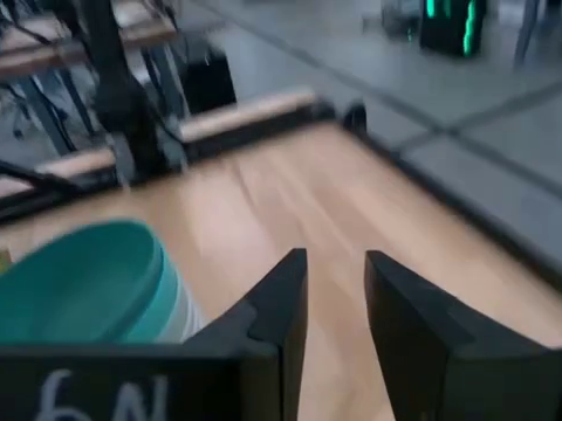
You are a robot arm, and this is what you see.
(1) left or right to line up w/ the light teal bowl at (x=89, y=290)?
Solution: I'd say left.
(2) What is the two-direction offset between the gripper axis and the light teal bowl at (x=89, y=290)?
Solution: It's 172 millimeters to the left and 108 millimeters down in the gripper's frame.
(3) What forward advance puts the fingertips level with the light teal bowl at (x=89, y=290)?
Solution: I'd say 157 millimeters.
